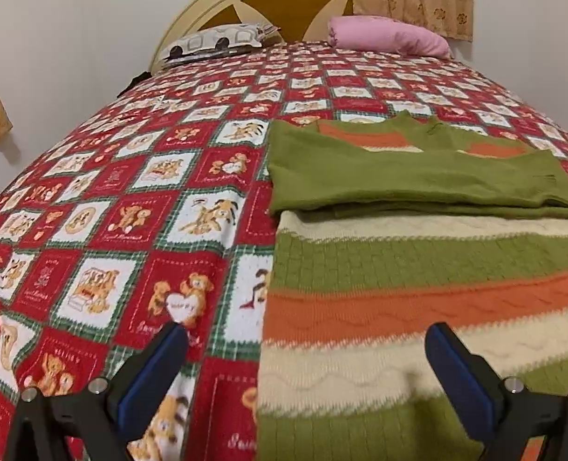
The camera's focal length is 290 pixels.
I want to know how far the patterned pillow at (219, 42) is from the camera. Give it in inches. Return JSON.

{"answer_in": 45.6}

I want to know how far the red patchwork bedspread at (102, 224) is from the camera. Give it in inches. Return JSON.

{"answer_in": 11.2}

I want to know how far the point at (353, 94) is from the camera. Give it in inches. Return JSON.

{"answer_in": 20.3}

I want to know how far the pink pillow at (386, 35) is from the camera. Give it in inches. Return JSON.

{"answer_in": 37.4}

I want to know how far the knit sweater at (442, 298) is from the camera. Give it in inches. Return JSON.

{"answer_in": 6.3}

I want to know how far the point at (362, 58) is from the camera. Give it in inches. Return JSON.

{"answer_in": 34.6}

